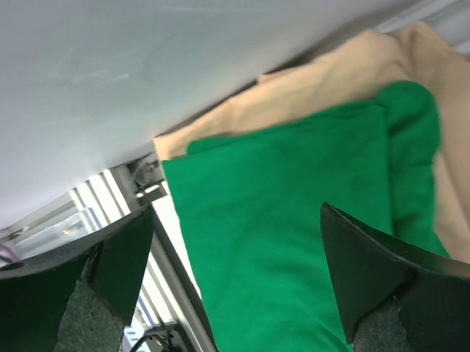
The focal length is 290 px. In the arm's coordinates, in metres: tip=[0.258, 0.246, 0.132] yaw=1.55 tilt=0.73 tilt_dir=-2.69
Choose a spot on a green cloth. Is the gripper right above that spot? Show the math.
Green cloth: pixel (248, 192)
Spot straight below the gripper: (274, 179)
Gap right in the image ~ -0.022 m
Gap up in the image ~ -0.013 m
Image right, in the arm's axes = (cos(yaw), sin(yaw)) = (cos(1.55), sin(1.55)) = (0.021, 1.000)
Image up, in the arm's axes = (-sin(yaw), cos(yaw)) = (-1.000, 0.021)
Move = gap right * image right + gap up * image up = -0.022 * (0.021, 1.000) + (-0.013) * (-1.000, 0.021) = (0.013, -0.022) m
New position = tip + move = (0.258, 0.246) + (0.013, -0.022) = (0.271, 0.224) m
Length of the move = sqrt(0.013**2 + (-0.022)**2) = 0.026 m
Lined up (within 0.02 m)? 0.026 >= 0.02, so no
